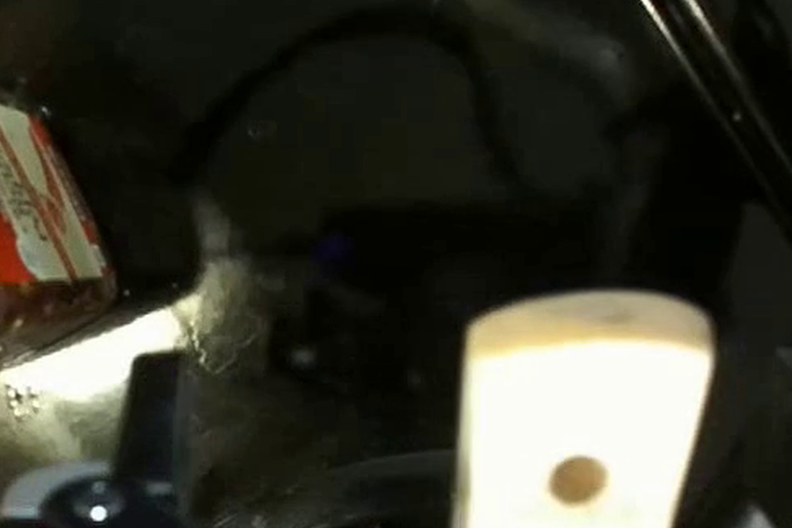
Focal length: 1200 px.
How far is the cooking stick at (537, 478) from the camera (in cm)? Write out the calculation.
Physical size ≈ 2.6 cm
Opposite edges: (456, 472), (684, 489)
Apparent size = sqrt((684 - 456)^2 + (489 - 472)^2) = 229 px
Depth = focal length * physical size / apparent size = 1200 * 2.6 / 229 = 13.6 cm
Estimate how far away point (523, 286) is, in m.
0.287
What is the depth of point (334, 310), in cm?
29.4
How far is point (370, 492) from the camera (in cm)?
29.1
